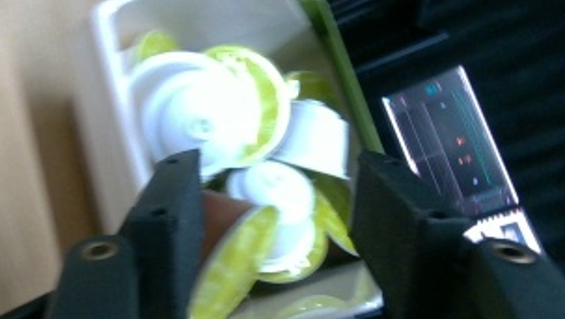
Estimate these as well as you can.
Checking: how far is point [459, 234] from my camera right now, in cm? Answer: 7.4cm
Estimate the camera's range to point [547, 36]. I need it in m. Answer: 2.189m
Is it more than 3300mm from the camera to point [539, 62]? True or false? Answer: False
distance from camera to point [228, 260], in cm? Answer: 11.9cm
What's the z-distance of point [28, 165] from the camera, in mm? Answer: 153mm
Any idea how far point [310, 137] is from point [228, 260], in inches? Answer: 3.6in
